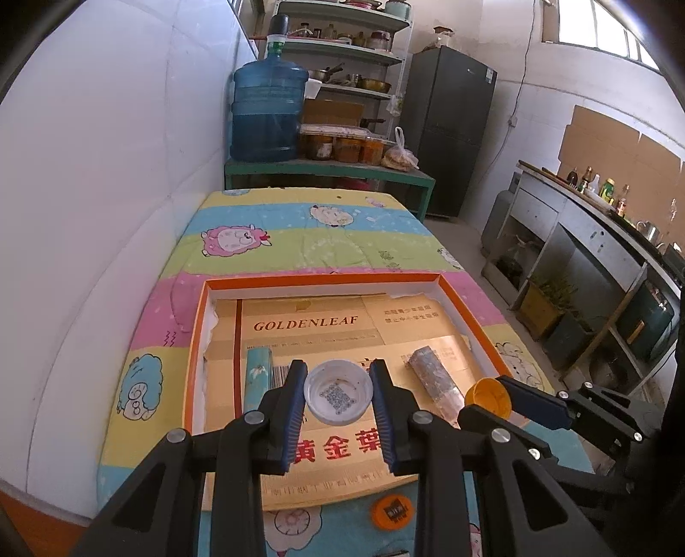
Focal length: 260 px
- How far does the camera sit from the spot at <291, 375>?
a) 17.1 cm
b) 4.2 cm
c) 10.7 cm
d) 6.7 cm
- c)
- how far the spot at <379, 495> from the spot at <404, 308>
a) 11.3 cm
b) 43.0 cm
c) 22.1 cm
d) 5.8 cm
- c)
- Along the camera's depth axis, how much farther is the spot at <183, 226> than the spot at <379, 495>?
a) 26.5 cm
b) 54.2 cm
- a)
- Tell me if the spot at <445, 474> is beyond 10 cm from the camera.
a) No
b) Yes
- a)
- depth check: the spot at <402, 107> vs the spot at <404, 308>, which is farther
a) the spot at <404, 308>
b) the spot at <402, 107>
- b)
